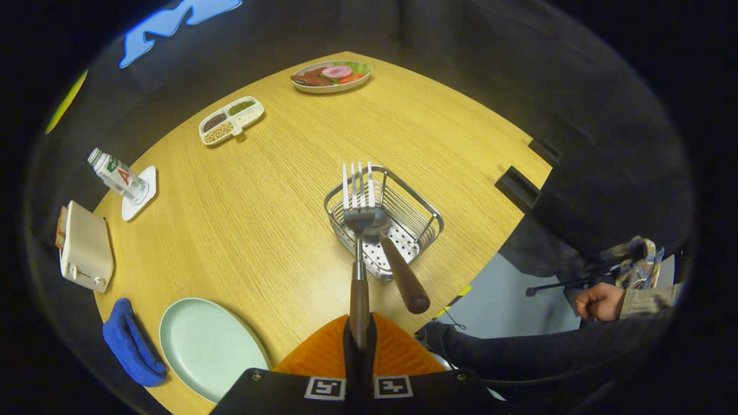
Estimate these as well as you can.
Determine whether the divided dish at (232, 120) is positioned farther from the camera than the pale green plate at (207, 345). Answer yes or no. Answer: Yes
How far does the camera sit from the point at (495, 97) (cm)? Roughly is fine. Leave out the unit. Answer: 43
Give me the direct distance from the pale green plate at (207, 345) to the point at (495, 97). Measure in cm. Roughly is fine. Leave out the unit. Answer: 75
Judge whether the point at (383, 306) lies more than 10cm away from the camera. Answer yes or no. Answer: Yes
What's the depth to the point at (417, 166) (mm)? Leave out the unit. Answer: 324
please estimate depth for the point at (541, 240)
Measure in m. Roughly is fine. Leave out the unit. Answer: 0.96
